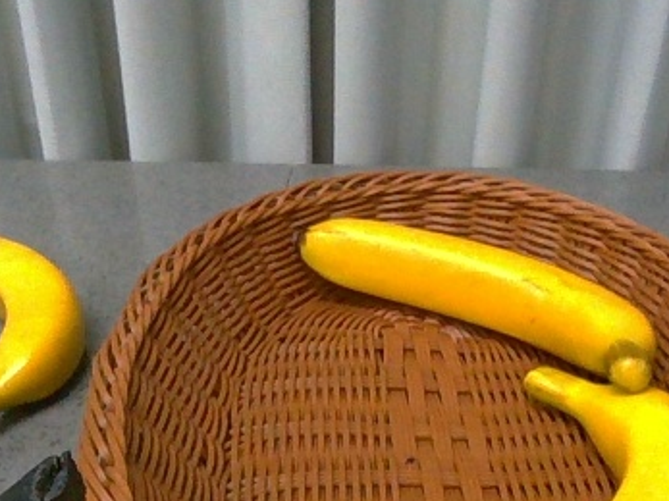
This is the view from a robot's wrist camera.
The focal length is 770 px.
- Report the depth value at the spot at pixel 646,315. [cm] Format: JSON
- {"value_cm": 35.6}
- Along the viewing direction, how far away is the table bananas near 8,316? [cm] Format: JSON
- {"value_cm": 36.8}
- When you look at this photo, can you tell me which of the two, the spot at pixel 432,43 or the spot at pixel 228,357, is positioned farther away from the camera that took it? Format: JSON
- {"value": "spot at pixel 432,43"}
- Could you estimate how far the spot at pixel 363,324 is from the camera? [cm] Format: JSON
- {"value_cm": 39.6}
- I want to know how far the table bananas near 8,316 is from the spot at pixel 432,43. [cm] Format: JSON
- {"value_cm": 41.2}
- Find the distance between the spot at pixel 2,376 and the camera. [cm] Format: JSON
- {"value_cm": 33.4}
